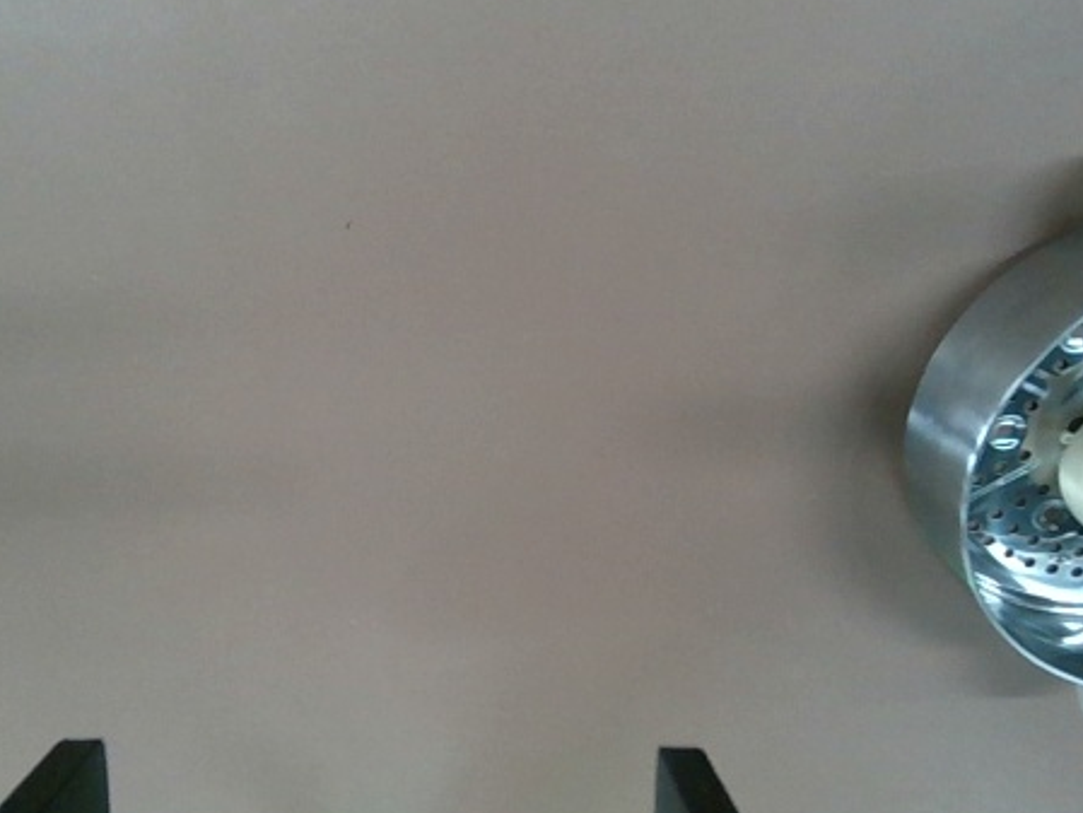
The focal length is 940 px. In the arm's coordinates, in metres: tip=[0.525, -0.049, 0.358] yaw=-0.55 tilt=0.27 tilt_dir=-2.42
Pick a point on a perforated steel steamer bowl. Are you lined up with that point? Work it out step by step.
Perforated steel steamer bowl: at (1069, 310)
Going straight down, the gripper lands at: (477, 296)
Gap right in the image ~ 0.264 m
Gap up in the image ~ 0.014 m
Image right, in the arm's axes = (cos(yaw), sin(yaw)) = (cos(-0.55), sin(-0.55)) = (0.853, -0.523)
Image up, in the arm's axes = (-sin(yaw), cos(yaw)) = (0.523, 0.853)
Move = gap right * image right + gap up * image up = 0.264 * (0.853, -0.523) + 0.014 * (0.523, 0.853) = (0.233, -0.126) m
New position = tip + move = (0.525, -0.049) + (0.233, -0.126) = (0.758, -0.175) m
Length of the move = sqrt(0.233**2 + (-0.126)**2) = 0.265 m
Lined up (within 0.02 m)? 0.265 >= 0.02, so no
